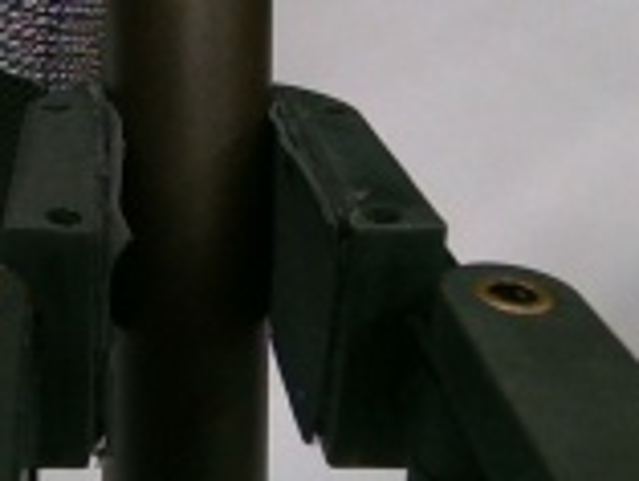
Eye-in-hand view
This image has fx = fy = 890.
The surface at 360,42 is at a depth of 33 cm.
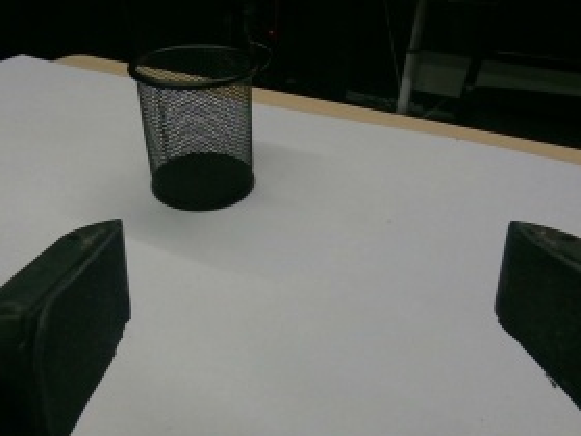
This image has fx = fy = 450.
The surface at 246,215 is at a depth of 33 cm.
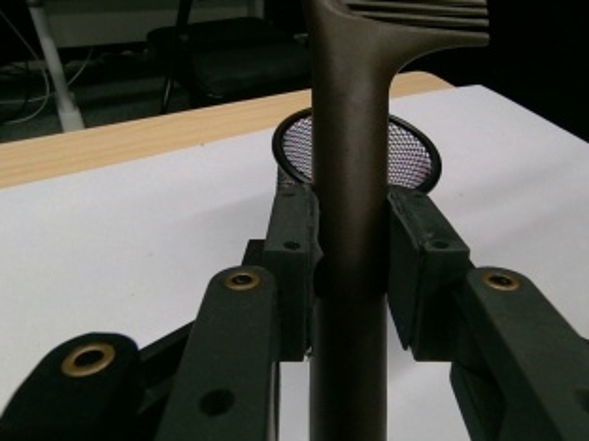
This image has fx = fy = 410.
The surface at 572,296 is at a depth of 28 cm.
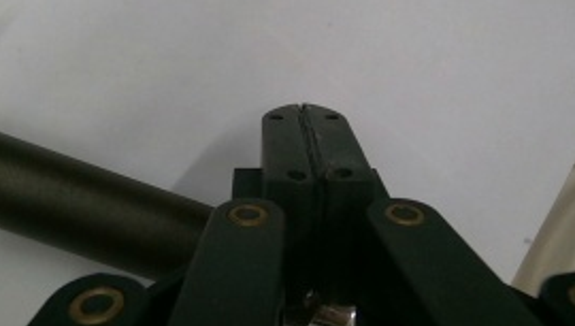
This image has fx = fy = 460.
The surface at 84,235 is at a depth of 9 cm.
